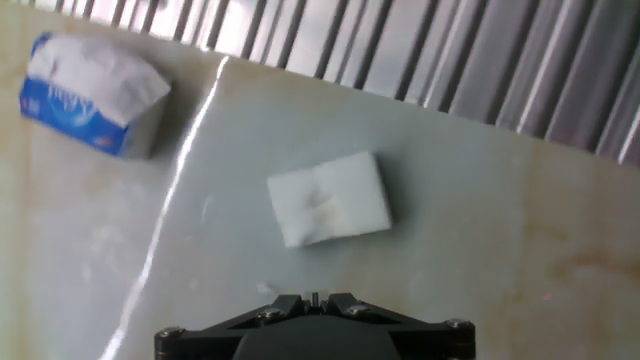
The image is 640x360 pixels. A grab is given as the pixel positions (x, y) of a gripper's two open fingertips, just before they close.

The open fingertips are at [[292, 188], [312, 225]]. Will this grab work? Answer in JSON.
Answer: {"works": false, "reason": "too_narrow"}

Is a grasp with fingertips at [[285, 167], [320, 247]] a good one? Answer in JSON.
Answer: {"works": true}

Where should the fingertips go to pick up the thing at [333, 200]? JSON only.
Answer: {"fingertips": [[321, 154], [344, 247]]}

